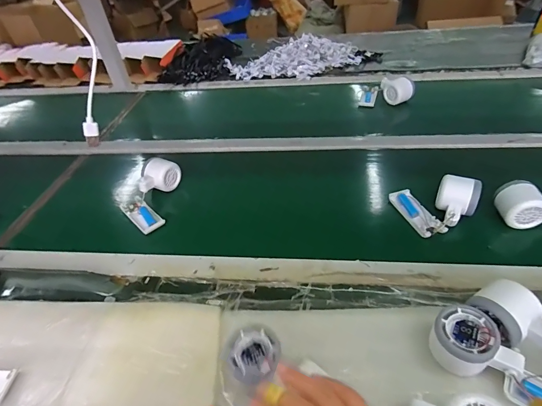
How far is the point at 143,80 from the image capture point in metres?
1.090

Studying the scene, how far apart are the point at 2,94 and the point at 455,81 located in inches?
57.12

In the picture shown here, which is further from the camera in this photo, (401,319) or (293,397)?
(401,319)

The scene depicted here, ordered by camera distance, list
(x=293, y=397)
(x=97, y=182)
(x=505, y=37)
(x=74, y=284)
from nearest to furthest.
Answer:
(x=293, y=397) < (x=74, y=284) < (x=97, y=182) < (x=505, y=37)

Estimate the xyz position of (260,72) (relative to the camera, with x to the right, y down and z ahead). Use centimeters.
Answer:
(-3.4, -40.8, 102.7)

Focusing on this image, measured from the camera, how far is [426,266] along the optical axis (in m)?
0.469

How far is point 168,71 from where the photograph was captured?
1.067m

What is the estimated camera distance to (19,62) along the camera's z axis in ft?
3.781

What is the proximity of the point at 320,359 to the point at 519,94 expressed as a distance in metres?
0.832

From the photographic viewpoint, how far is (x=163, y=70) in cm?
107.5

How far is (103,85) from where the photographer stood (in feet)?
3.442

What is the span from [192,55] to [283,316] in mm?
996

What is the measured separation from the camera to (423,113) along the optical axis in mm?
814

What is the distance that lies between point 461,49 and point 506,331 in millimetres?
1039

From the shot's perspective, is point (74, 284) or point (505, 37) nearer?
point (74, 284)

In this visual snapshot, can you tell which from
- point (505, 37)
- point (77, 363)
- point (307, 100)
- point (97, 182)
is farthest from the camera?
point (505, 37)

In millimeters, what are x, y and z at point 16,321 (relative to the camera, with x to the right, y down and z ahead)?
(-346, 161, 448)

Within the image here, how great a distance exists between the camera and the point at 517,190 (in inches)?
19.50

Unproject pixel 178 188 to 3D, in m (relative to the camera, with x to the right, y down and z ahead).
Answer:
(-0.188, -0.029, 0.667)

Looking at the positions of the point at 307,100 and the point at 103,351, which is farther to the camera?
the point at 307,100

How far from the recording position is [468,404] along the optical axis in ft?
0.962

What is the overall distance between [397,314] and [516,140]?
506mm

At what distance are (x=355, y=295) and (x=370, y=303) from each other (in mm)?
22
